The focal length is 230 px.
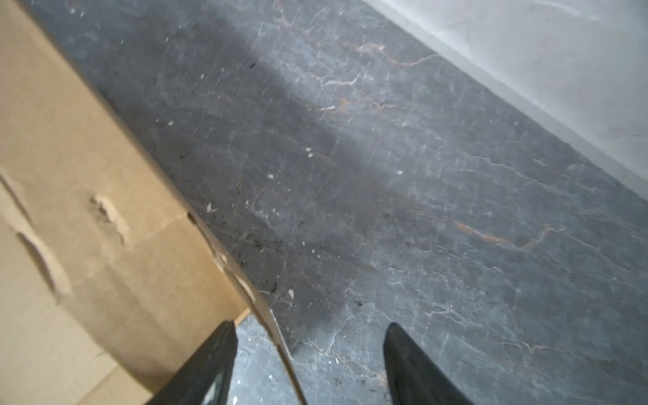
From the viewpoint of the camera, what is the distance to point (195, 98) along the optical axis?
282mm

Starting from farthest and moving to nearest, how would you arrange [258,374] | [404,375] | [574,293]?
[574,293]
[258,374]
[404,375]

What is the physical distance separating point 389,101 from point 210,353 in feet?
0.976

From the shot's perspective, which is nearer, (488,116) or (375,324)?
(375,324)

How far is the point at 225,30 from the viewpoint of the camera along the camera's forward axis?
302 millimetres

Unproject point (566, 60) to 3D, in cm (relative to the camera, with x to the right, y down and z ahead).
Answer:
(28.5, -14.8, 25.3)

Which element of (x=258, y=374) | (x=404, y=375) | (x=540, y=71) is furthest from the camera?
(x=540, y=71)

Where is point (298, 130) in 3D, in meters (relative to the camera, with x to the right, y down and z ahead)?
(-0.015, -0.082, 0.275)

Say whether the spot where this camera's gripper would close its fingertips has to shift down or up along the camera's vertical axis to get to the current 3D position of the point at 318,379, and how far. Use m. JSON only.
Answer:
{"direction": "down", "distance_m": 0.112}

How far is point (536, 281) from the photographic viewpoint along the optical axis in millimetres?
244

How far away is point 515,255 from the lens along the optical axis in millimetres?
250

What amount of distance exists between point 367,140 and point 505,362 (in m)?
0.260

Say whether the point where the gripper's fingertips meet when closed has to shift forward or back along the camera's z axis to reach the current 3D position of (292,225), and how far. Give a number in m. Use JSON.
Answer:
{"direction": "forward", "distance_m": 0.158}

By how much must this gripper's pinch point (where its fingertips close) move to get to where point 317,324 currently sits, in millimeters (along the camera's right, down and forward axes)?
(8, 66, 138)

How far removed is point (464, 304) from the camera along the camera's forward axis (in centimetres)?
23.9

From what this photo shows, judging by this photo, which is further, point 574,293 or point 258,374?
point 574,293

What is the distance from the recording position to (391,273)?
0.799 feet

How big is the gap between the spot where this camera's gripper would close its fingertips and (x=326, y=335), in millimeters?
157

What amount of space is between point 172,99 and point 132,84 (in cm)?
5.6

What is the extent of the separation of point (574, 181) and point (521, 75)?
13.6 centimetres

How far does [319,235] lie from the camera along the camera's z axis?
0.821 feet

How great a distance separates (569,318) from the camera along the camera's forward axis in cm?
23.8

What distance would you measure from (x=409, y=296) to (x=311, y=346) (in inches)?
4.42

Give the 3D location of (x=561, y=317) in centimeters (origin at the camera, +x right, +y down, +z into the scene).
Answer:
(26.3, 11.1, 23.8)

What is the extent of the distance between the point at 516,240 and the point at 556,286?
0.057 metres

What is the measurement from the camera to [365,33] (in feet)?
0.996

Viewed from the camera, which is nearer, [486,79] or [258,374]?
[258,374]
